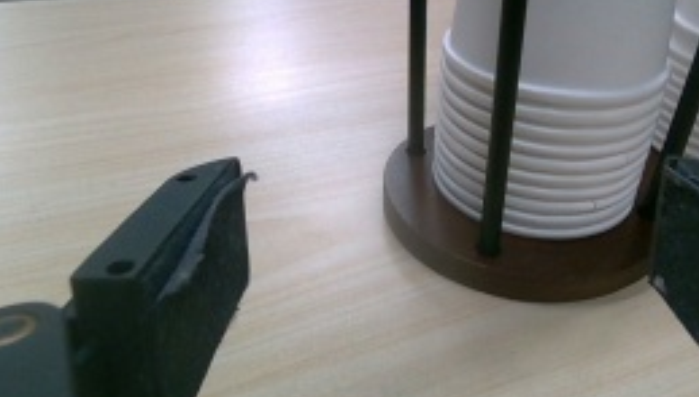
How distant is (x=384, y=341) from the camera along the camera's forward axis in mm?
174

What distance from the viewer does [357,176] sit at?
0.809ft

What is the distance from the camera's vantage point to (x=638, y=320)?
0.179 meters

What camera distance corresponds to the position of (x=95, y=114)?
0.959 ft

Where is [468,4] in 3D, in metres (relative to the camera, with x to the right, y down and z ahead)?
(0.037, -0.060, 0.176)

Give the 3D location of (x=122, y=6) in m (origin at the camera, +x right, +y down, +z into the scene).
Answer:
(-0.168, -0.143, 0.439)

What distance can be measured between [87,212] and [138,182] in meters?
0.024

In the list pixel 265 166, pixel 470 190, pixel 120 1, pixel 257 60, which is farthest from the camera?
pixel 120 1

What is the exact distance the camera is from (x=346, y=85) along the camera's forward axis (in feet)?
1.066

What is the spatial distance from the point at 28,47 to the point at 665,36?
1.169 ft

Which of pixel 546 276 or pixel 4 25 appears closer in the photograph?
pixel 546 276

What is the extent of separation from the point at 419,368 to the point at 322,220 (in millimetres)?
75

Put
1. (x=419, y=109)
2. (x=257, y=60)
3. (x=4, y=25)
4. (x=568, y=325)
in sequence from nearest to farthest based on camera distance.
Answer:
(x=568, y=325) < (x=419, y=109) < (x=257, y=60) < (x=4, y=25)

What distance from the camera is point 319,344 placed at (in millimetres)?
173

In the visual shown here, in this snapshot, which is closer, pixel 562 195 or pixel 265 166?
pixel 562 195

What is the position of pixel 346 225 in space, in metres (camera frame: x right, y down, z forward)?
(-0.001, 0.010, 0.219)

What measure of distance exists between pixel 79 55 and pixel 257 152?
166 mm

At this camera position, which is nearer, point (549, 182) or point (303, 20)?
point (549, 182)

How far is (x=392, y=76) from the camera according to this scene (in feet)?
1.091

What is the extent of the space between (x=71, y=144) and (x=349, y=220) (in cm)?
13.6

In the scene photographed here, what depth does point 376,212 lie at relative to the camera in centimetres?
22.6

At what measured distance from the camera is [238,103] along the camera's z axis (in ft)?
0.993

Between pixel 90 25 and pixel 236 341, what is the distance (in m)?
0.313
